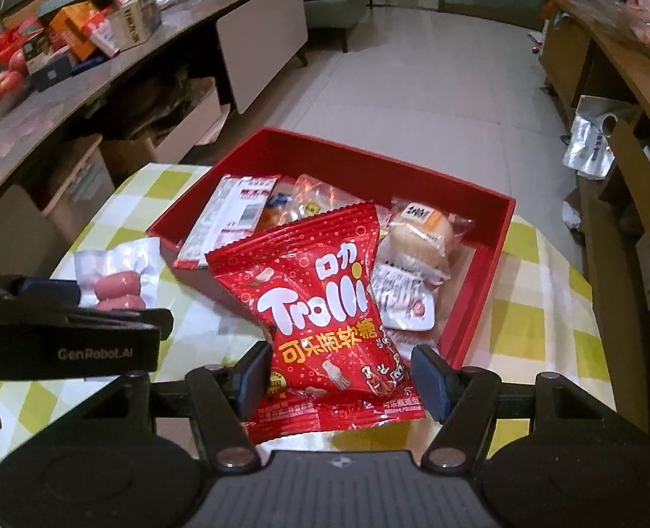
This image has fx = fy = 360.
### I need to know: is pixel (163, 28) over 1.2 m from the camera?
no

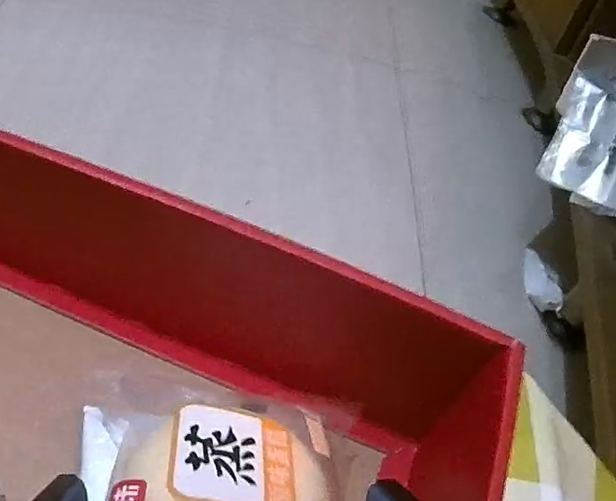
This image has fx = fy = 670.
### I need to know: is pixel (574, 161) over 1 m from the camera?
no

